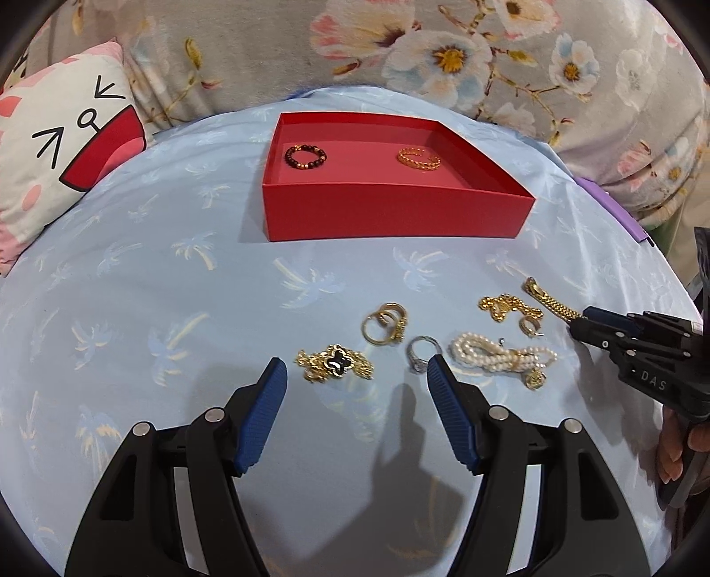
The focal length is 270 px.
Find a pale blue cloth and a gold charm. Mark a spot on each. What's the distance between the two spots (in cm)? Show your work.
Pale blue cloth: at (156, 299), depth ≈ 15.1 cm
Gold charm: at (329, 363), depth ≈ 13.6 cm
Gap in the image plane ≈ 12.7 cm
Depth gap = 15.1 - 13.6 = 1.5 cm
Distance = √(gap in the image plane² + depth gap²) = √(12.7² + 1.5²) = 12.8 cm
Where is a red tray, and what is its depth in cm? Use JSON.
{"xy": [363, 193], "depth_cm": 18.3}
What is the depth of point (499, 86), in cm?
39.7
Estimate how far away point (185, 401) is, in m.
0.11
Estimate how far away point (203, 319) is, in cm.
14.7
